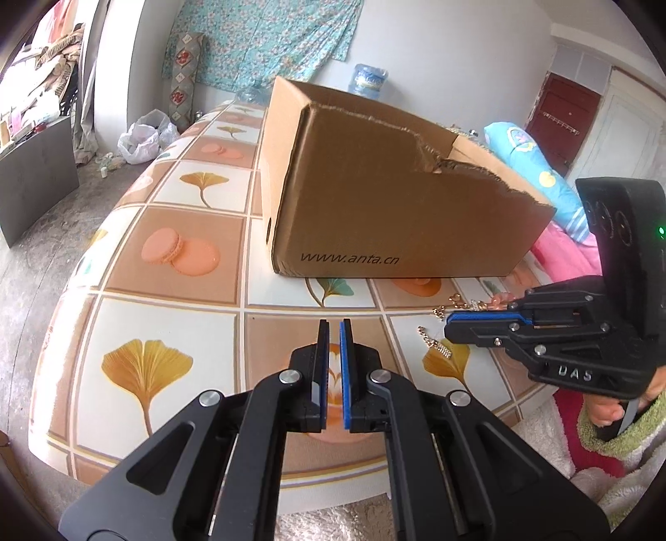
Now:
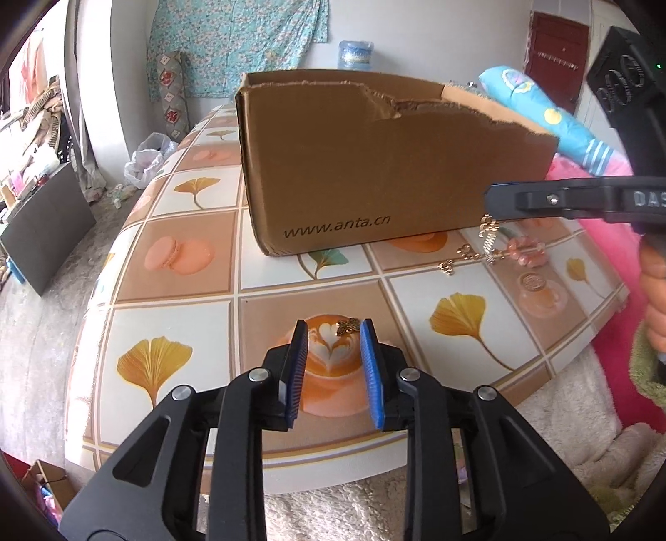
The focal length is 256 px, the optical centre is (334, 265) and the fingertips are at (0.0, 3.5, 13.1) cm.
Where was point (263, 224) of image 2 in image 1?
[284, 242]
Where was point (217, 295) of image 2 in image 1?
[222, 305]
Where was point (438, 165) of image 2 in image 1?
[453, 220]
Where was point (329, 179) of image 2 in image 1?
[361, 215]
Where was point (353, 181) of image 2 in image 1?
[380, 221]
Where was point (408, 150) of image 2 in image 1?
[434, 203]
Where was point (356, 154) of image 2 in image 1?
[392, 197]
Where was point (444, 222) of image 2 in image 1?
[442, 270]
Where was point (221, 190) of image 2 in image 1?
[229, 191]
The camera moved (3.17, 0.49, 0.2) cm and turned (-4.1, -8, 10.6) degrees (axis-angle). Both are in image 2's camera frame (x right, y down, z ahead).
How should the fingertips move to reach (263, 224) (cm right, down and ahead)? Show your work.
Same point in image 1: (284, 242)
Lens distortion: small
Without the rotation = (284, 242) rotated by (4.1, 8, -10.6) degrees = (315, 230)
Parallax in x = 315 - 263 = 52 px
Pixels from centre = 315 - 334 = -19 px
Depth = (focal length * move right - pixels from centre * move ahead) / parallax = (256 * 3.17 - (-19) * 0.2) / 52 = (811.52 - (-3.8)) / 52 = 815.32 / 52 = 15.7 cm
Right of the camera ≈ -4.5 cm
Down from the camera ≈ -2.6 cm
From the fingertips = (right, down, depth) - fingertips = (-4.5, -2.6, 15.7) - (0.0, 3.5, 13.1) = (-4.5, -6.1, 2.6) cm
Would closing now pinch that exact spot? no
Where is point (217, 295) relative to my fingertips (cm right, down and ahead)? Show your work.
Same point in image 1: (222, 305)
Lens distortion: small
Without the rotation = (222, 305) rotated by (4.1, 8, -10.6) degrees = (270, 301)
Parallax in x = 270 - 217 = 53 px
Pixels from centre = 270 - 334 = -64 px
Depth = (focal length * move right - pixels from centre * move ahead) / parallax = (256 * 3.17 - (-64) * 0.2) / 53 = (811.52 - (-12.8)) / 53 = 824.32 / 53 = 15.6 cm
Right of the camera ≈ -7.8 cm
Down from the camera ≈ 2.0 cm
From the fingertips = (right, down, depth) - fingertips = (-7.8, 2.0, 15.6) - (0.0, 3.5, 13.1) = (-7.8, -1.5, 2.5) cm
Would closing now pinch that exact spot? no
